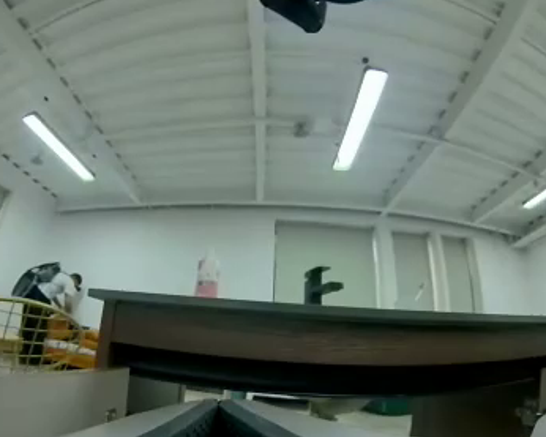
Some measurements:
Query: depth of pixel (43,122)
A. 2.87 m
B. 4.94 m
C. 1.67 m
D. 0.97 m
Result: C
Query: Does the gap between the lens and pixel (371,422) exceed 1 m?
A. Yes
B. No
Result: A
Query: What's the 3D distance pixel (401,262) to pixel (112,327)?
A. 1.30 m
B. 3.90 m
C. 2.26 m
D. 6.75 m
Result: B
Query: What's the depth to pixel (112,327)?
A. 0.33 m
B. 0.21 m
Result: B
